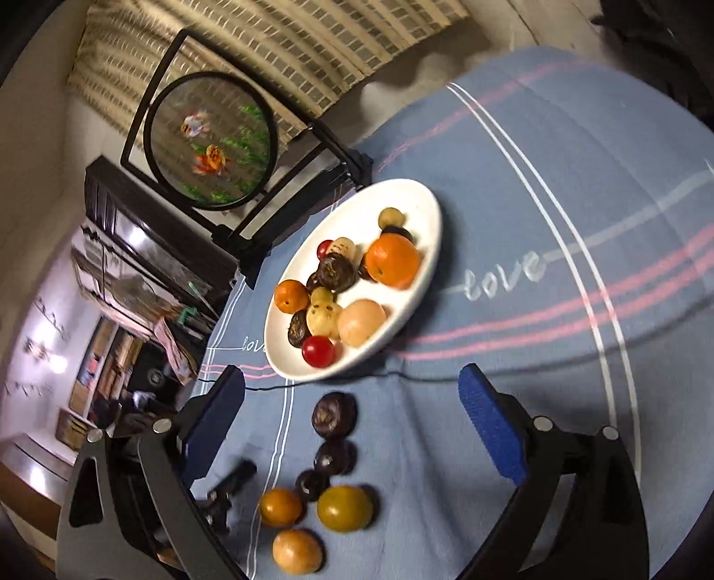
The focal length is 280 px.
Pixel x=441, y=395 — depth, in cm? 16.8 cm
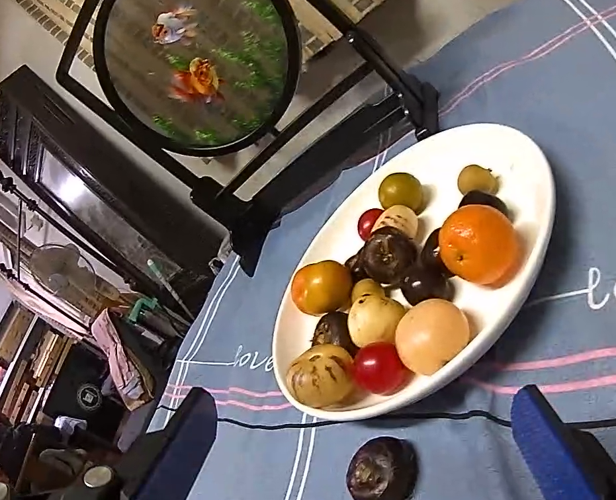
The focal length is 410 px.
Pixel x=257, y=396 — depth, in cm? 37.4 cm
